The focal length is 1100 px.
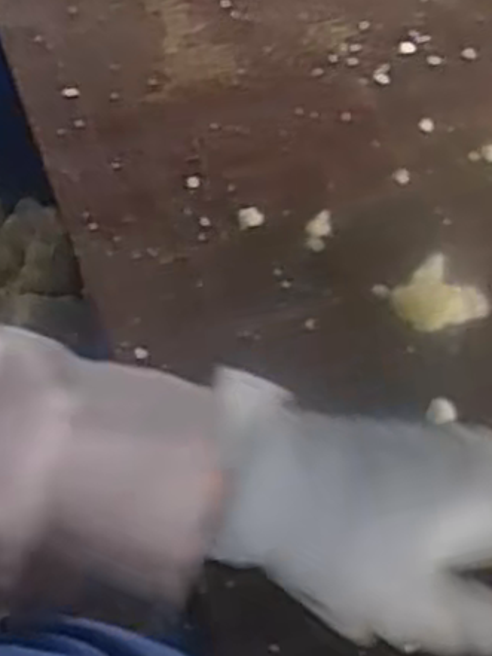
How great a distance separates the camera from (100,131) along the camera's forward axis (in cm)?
64.1

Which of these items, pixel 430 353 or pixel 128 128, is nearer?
pixel 430 353

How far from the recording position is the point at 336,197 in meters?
0.602

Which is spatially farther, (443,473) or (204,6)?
(204,6)

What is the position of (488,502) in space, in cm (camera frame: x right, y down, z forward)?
(7.9, 5.6, 36.0)

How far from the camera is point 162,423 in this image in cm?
35.8

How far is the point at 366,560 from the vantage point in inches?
14.08

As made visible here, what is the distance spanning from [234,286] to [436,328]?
10.6 cm

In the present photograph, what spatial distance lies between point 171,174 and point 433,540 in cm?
32.0

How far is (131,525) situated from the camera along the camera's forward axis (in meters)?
0.349

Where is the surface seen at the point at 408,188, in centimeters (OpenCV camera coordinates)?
(9.0, -7.7, 60.3)

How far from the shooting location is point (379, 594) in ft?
1.182

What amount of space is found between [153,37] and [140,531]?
16.46 inches

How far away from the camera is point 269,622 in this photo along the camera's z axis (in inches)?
18.13

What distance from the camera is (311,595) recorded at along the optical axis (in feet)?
1.189

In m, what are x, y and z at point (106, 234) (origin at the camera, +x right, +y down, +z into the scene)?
(-0.076, -0.051, 0.596)

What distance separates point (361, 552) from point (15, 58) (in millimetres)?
446

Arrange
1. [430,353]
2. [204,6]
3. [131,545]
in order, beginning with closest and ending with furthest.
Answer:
[131,545]
[430,353]
[204,6]

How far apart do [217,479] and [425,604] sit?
8.0 centimetres

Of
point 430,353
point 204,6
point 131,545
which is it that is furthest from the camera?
point 204,6

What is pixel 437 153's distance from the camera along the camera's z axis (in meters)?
0.617

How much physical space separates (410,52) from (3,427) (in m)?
0.423
